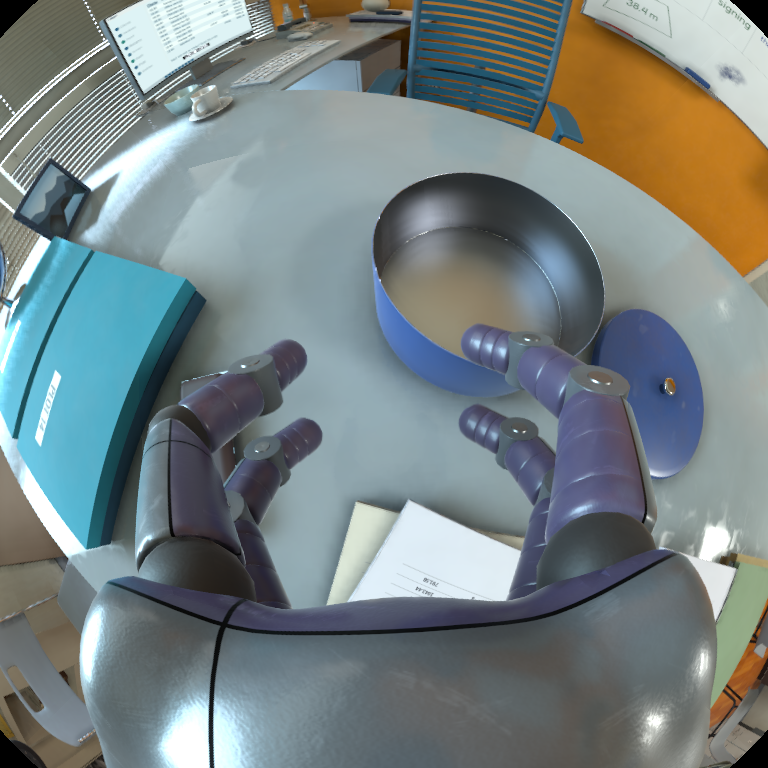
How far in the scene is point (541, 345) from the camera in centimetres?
10.8

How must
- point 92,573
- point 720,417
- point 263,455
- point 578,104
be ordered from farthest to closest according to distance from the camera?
point 578,104, point 720,417, point 92,573, point 263,455

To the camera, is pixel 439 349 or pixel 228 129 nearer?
pixel 439 349

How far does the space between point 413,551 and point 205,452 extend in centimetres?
20.0

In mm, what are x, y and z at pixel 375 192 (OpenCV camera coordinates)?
(-10, -236, 335)

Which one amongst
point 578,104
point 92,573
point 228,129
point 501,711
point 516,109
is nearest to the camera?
point 501,711

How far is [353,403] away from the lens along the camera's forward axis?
0.272 meters

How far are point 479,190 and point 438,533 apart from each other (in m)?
0.315

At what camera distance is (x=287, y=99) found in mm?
421

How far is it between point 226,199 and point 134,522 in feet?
1.399

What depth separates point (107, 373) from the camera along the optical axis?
0.238 metres

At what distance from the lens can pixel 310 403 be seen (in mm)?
273

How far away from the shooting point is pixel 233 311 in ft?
0.975

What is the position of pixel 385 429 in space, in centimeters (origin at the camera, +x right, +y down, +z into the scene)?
(0.1, 3.9, 26.6)

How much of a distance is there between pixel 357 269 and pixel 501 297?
0.150 m

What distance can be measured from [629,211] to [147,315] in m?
0.682

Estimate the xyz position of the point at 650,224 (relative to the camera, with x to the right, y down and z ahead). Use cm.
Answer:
(44.4, -26.6, 33.5)

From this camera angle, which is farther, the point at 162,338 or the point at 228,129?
the point at 228,129

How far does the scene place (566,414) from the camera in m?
0.075

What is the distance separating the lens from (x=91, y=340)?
248 mm

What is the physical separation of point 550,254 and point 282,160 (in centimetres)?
38.7

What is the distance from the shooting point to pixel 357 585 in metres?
0.223

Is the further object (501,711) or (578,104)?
(578,104)
